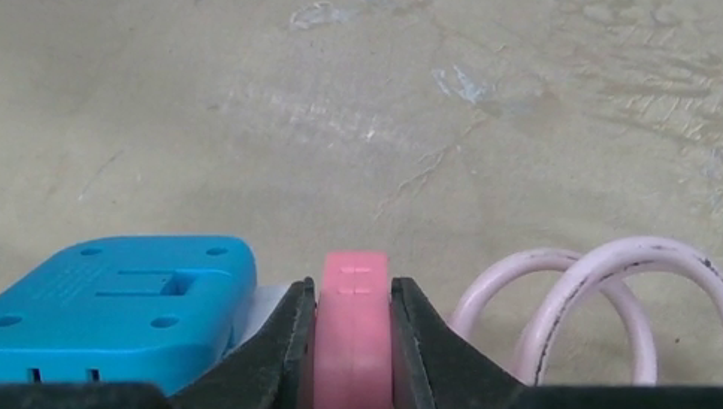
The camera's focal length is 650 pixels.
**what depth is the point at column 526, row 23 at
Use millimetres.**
Roughly 276 mm from the viewpoint.

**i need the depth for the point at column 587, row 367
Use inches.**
9.2 in or so.

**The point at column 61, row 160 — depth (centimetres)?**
It's 30.5 cm away.

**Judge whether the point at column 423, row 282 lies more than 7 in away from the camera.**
Yes

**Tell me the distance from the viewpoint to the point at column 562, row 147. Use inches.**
Estimated at 10.2 in.

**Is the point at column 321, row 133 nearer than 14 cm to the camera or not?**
No

